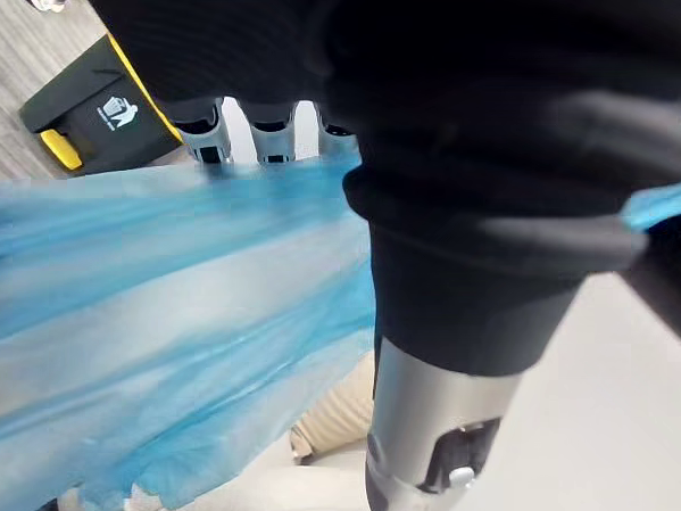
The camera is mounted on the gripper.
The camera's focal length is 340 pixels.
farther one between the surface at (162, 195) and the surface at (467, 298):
surface at (162, 195)
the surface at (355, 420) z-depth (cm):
78.4
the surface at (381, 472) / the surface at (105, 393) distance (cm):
7.2
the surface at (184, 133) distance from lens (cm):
11.8
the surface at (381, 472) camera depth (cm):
9.2
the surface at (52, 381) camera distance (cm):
7.7
